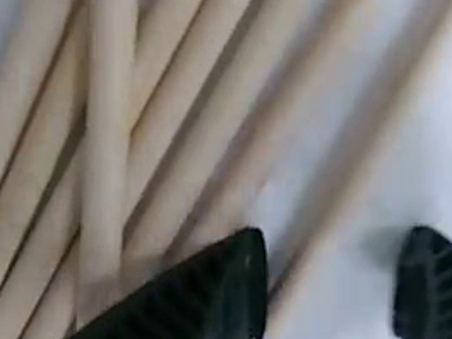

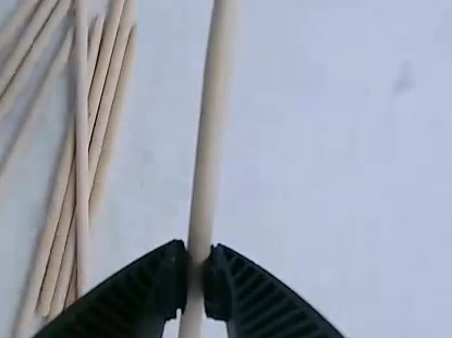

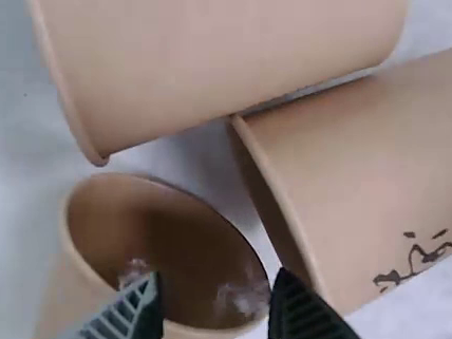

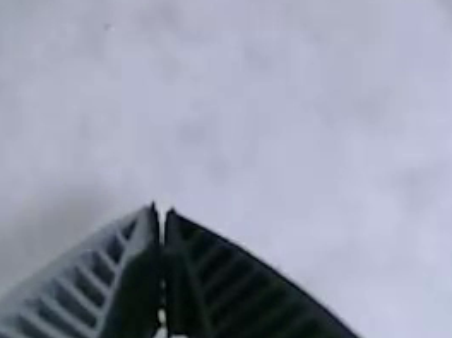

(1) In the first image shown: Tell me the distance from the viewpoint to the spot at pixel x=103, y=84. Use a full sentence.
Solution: Measured from the camera, the spot at pixel x=103, y=84 is 4.7 inches away.
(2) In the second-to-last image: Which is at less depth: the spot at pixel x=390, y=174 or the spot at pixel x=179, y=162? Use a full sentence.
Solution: Of the spot at pixel x=390, y=174 and the spot at pixel x=179, y=162, the one in front from the camera's view is the spot at pixel x=390, y=174.
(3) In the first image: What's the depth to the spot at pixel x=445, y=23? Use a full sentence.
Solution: From where the picture was taken, the spot at pixel x=445, y=23 is about 4.8 inches away.
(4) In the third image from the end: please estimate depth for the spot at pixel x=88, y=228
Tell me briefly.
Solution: The depth of the spot at pixel x=88, y=228 is 9.9 inches.
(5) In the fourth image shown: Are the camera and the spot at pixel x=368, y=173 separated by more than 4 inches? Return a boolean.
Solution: true
